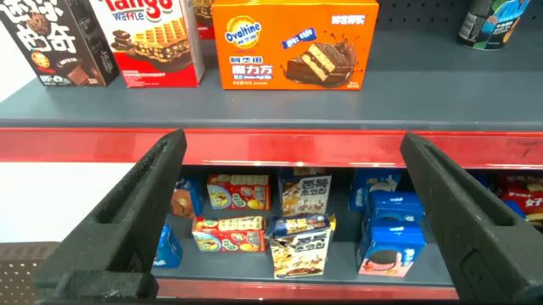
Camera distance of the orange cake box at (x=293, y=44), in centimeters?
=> 30.9 centimeters
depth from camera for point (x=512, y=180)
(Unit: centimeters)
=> 62.8 centimeters
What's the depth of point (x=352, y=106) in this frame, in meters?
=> 0.323 meters
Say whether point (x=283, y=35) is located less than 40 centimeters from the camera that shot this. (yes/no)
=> yes
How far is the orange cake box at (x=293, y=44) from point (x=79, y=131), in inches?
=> 9.8 inches
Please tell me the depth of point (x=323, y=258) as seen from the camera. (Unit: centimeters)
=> 54.5 centimeters
